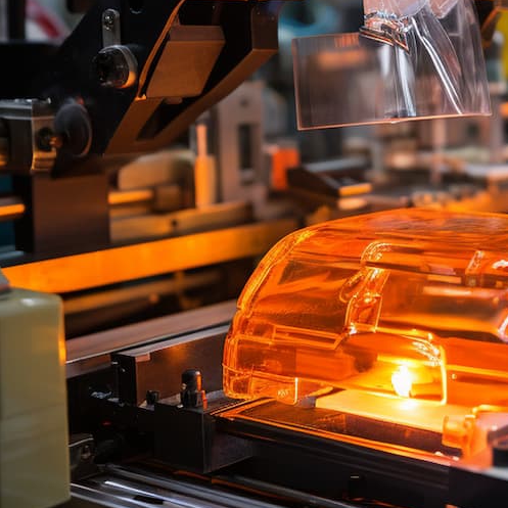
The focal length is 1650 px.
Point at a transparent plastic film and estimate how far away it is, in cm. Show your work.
Position in the image: (397, 51)
Opposite edges: (297, 111), (472, 6)
Size in the image = sqrt((472 - 297)^2 + (111 - 6)^2) = 204 px
Actual size: about 15.4 cm
Distance from the camera = focal length * actual size / size in the image = 1650 * 15.4 / 204 = 124.6 cm
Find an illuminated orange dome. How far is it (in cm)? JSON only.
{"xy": [447, 318], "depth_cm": 116.1}
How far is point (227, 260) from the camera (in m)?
1.504
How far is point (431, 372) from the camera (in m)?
1.169
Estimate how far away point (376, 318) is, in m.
1.191
